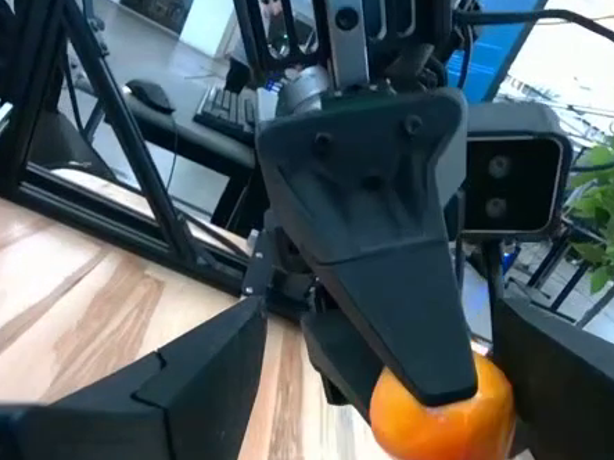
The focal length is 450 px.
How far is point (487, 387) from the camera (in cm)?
8.9
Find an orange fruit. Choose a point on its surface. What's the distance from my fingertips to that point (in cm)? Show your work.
Where the fingertips would meet: pixel (382, 316), depth: about 10.9 cm
Orange fruit: pixel (446, 439), depth: about 8.6 cm
Ahead = object depth - fingertip depth = 8.6 - 10.9 = -2.3 cm
Right of the fingertips: about 1.0 cm
Down from the fingertips: about 2.0 cm
Distance = sqrt(ahead^2 + right^2 + down^2) = sqrt((-2.3)^2 + 1.0^2 + 2.0^2) = 3.2 cm
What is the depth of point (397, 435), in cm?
9.0
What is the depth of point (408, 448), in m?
0.09
